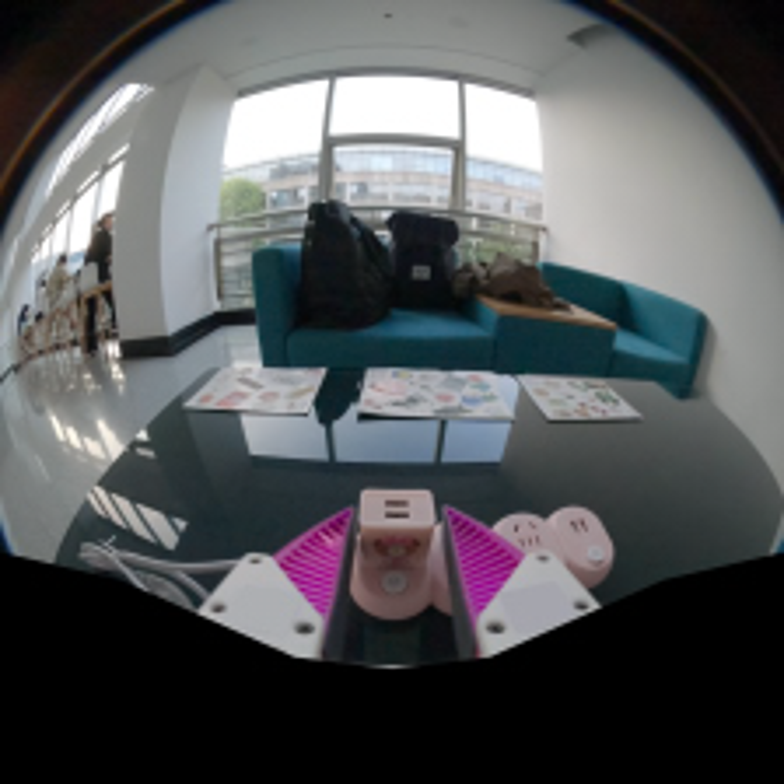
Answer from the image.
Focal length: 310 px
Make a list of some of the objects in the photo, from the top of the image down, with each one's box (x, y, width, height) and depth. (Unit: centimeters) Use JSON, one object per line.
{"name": "black backpack", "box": [298, 200, 94, 129], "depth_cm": 79.7}
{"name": "black backpack", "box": [385, 210, 73, 98], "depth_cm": 114.7}
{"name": "teal sofa", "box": [252, 242, 441, 154], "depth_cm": 83.8}
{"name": "brown bag", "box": [452, 252, 118, 56], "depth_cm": 87.9}
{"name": "sticker sheet", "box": [186, 368, 140, 48], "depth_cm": 44.8}
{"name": "sticker sheet", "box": [360, 368, 154, 52], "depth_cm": 45.9}
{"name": "sticker sheet", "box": [518, 374, 122, 46], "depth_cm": 45.2}
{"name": "pink power strip", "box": [350, 490, 84, 130], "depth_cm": 15.8}
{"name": "pink power strip", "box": [494, 508, 122, 80], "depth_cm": 17.7}

